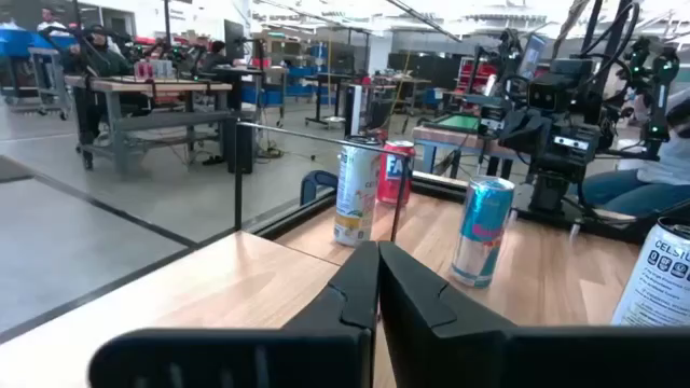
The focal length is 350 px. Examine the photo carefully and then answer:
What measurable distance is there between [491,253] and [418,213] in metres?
0.252

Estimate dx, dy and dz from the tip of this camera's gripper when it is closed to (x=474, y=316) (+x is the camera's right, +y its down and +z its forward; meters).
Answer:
(0.012, 0.002, -0.049)

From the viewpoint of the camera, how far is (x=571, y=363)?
0.118ft

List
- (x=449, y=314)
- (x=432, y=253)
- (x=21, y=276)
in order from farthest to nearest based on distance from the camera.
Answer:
(x=21, y=276) > (x=432, y=253) > (x=449, y=314)

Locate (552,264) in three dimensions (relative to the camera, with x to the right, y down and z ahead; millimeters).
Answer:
(309, 101, 522)

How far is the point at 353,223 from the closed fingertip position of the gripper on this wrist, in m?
0.399

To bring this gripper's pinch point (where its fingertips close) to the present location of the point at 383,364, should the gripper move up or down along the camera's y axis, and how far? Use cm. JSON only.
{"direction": "down", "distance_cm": 13.3}

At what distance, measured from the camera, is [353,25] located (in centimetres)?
498.8

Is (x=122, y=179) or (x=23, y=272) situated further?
(x=122, y=179)

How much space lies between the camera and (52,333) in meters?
0.257

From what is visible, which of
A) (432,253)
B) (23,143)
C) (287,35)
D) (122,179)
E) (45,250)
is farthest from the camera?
(287,35)

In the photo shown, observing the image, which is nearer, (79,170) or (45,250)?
(45,250)

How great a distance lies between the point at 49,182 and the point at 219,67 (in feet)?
6.342

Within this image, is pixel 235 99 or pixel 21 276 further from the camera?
pixel 235 99

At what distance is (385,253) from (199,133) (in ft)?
14.966

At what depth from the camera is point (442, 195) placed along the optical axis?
769 millimetres

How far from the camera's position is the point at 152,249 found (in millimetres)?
2118

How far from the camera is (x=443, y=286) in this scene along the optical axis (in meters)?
0.073

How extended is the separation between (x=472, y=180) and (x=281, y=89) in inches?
197.02

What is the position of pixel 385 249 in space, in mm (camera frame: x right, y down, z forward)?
(11, 15, 98)

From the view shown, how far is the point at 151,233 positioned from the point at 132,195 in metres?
0.785

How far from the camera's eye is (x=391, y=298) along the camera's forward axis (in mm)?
85

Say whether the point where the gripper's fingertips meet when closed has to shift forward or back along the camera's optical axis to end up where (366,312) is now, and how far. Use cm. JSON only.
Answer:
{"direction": "back", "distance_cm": 4.7}

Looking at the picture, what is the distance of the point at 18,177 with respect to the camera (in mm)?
2969

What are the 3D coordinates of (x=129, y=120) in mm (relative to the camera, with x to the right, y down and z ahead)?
(-1970, -699, 3139)

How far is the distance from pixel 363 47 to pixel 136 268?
4.285m

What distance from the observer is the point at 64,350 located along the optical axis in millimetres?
244
